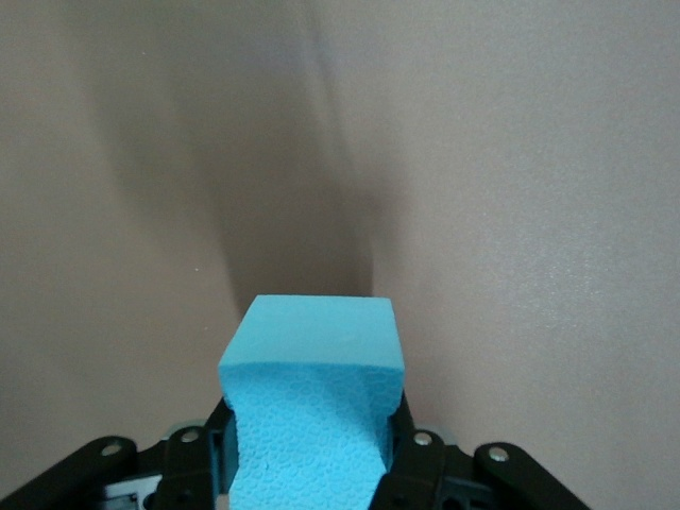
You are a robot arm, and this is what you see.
[request] what depth is point <623, 388> at
Measure in cm. Round it. Tell me briefly.
[reply] Close to 20 cm.
[request] Let me know the depth of point <131, 341>. Measure in cm. Round it. Tell me briefly.
[reply] Roughly 24 cm from the viewpoint.
[request] How do point <561, 424> and point <250, 420> compare, which is closer to the camera? Tell me briefly.
[reply] Point <250, 420>.
[request] Which is nearer to the camera, would you say: point <493, 447> or point <108, 283>? Tell me briefly.
[reply] The nearer one is point <493, 447>.
